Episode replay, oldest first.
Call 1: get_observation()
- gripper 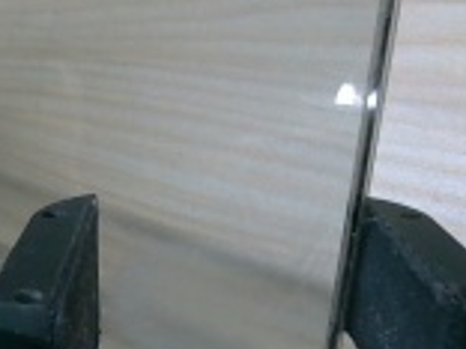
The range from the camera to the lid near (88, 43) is 258 mm.
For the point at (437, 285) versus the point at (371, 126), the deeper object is the point at (371, 126).
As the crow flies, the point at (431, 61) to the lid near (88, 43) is 131 mm.
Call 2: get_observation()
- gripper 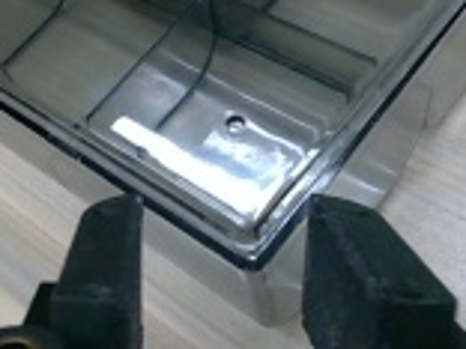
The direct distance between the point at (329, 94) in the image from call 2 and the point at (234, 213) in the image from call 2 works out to 76 mm.
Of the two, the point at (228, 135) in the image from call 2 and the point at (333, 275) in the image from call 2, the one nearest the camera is the point at (333, 275) in the image from call 2.
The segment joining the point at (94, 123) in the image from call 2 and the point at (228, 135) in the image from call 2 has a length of 39 mm.
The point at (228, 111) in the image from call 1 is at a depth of 216 mm.
